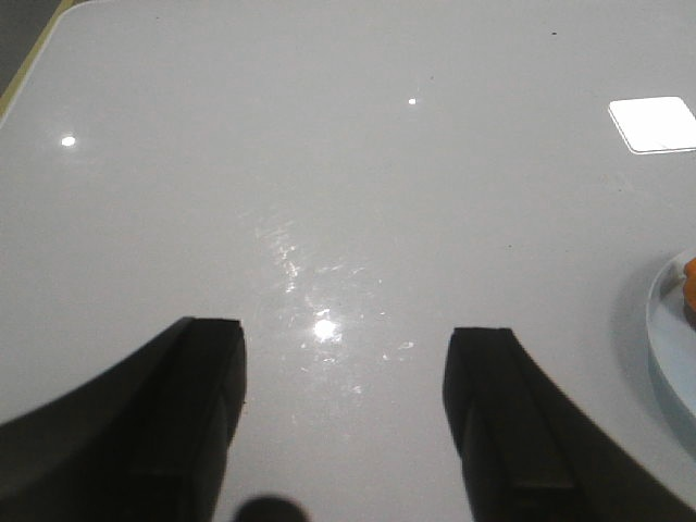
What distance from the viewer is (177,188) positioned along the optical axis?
499 millimetres

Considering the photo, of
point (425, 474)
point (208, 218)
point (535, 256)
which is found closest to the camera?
point (425, 474)

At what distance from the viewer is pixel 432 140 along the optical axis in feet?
1.707

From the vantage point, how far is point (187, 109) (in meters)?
0.578

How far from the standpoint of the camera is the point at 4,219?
0.488 m

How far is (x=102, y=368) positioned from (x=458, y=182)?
32.5 cm

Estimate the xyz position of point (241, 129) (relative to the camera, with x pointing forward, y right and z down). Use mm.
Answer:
(550, -110, -110)

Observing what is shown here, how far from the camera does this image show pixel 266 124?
1.813ft

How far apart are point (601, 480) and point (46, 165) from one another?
22.76 inches

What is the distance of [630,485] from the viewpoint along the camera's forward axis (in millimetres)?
71

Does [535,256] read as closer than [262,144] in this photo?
Yes

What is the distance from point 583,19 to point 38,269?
64.1 centimetres

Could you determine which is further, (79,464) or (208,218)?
(208,218)

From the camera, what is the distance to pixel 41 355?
396mm

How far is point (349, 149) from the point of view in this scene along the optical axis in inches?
20.46

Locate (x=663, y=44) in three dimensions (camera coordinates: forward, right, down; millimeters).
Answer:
(600, 351, -215)

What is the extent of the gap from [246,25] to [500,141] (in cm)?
37.2

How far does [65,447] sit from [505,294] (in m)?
0.368

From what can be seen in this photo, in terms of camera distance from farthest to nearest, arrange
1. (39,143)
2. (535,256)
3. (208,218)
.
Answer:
(39,143), (208,218), (535,256)

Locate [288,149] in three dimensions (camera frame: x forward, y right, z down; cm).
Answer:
(52.5, -5.9, -8.6)

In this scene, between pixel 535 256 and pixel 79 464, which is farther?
pixel 535 256

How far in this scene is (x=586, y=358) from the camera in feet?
1.204

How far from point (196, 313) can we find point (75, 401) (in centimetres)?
33.9
